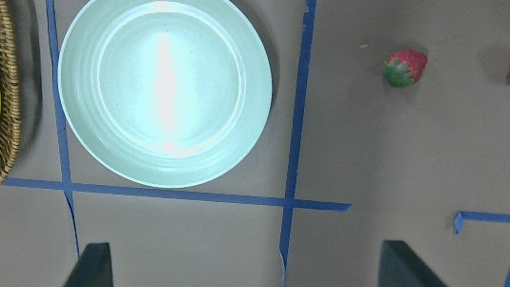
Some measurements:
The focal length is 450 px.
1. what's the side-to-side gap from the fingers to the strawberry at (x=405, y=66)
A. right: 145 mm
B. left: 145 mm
A. right: 145 mm
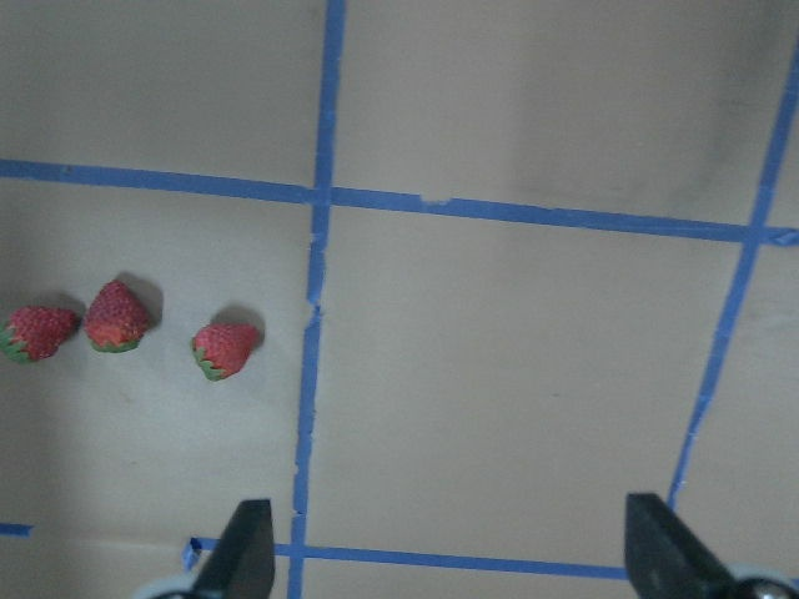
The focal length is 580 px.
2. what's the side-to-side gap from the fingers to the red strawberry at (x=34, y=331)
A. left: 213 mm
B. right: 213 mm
A. left: 213 mm
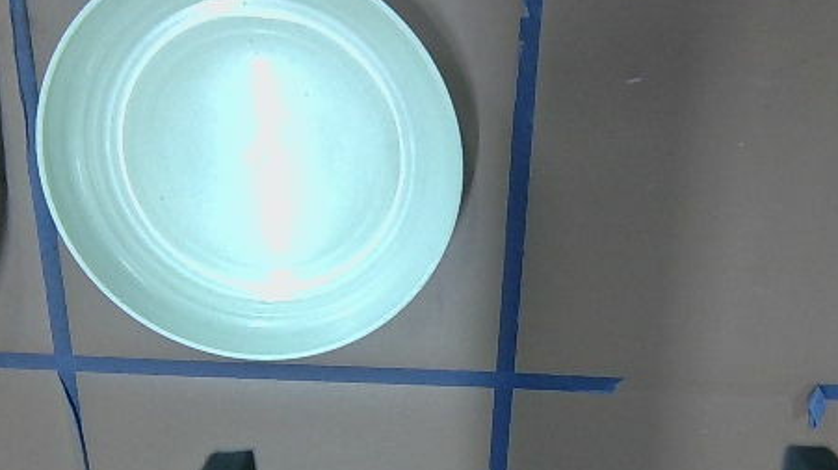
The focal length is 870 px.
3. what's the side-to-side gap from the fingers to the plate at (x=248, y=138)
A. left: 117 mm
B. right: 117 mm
A. left: 117 mm
